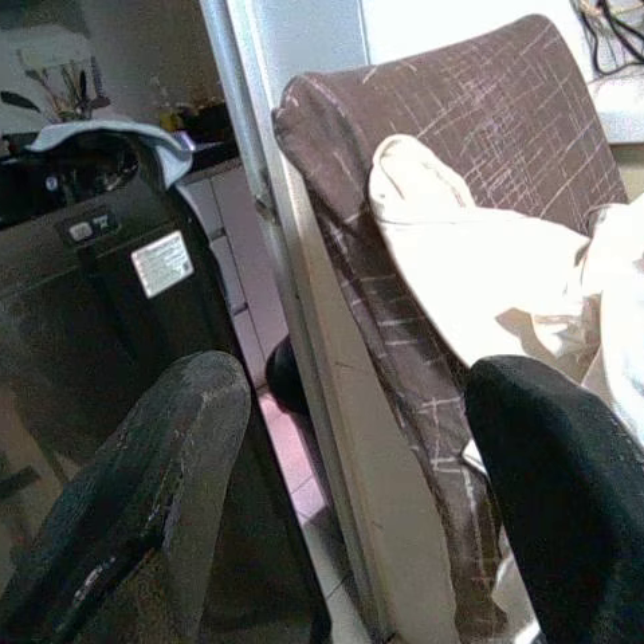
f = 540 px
Operator: Does dragging the black washing machine at pixel x=43, y=349 rightward take it away from the middle of the image?
A: yes
B: no
Robot: B
Operator: A hand reaching in from which edge of the photo is less likely to knock the cream garment at pixel x=485, y=269, left or right?
A: left
B: right
Robot: A
